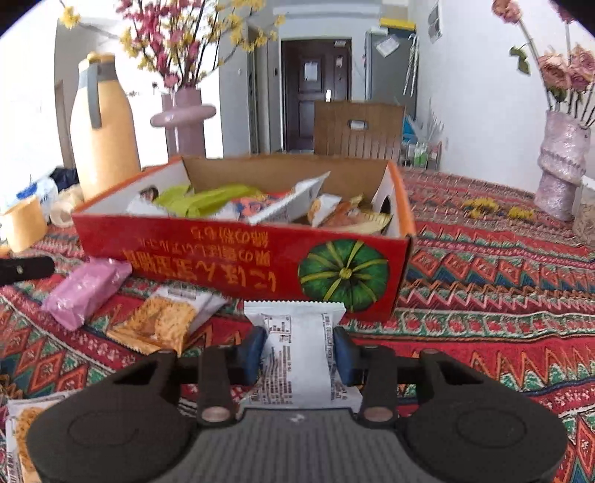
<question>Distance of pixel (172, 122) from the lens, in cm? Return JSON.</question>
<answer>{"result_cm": 46.2}</answer>
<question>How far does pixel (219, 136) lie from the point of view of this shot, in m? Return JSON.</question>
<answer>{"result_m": 2.549}</answer>
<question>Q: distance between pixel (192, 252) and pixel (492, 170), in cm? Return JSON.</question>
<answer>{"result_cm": 127.9}</answer>
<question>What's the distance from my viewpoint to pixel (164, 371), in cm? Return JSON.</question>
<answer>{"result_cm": 7.2}</answer>
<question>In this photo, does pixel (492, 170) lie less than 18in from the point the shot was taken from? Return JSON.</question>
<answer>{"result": false}</answer>
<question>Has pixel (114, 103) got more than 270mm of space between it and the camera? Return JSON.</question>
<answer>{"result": true}</answer>
